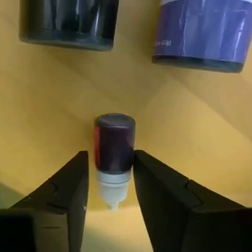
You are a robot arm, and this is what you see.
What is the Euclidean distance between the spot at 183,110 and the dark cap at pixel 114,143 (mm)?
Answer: 43
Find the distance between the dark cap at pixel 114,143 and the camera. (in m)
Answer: 0.10
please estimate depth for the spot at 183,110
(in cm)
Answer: 12
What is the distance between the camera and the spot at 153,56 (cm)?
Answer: 10
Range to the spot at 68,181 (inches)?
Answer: 3
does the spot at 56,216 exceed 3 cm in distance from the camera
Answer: yep
